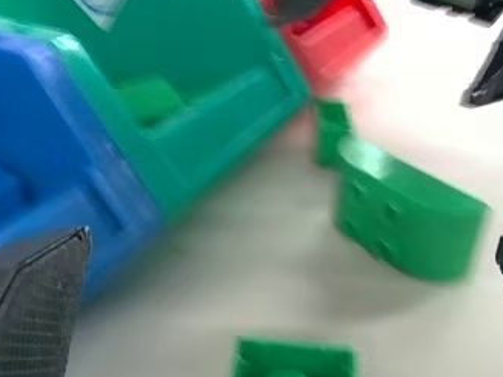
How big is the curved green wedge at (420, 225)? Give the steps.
Real size ≈ 5.5 cm
Edges: (339, 182), (473, 253)
Apparent size = sqrt((473 - 339)^2 + (253 - 182)^2) = 152 px
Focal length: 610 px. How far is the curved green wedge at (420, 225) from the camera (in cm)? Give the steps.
Depth = focal length * real size / apparent size = 610 * 5.5 / 152 = 22.1 cm
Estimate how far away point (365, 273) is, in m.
0.222
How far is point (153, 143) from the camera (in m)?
0.199
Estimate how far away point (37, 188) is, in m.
0.196
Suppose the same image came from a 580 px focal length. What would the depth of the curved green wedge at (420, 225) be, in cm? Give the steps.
Depth = focal length * real size / apparent size = 580 * 5.5 / 152 = 21.0 cm
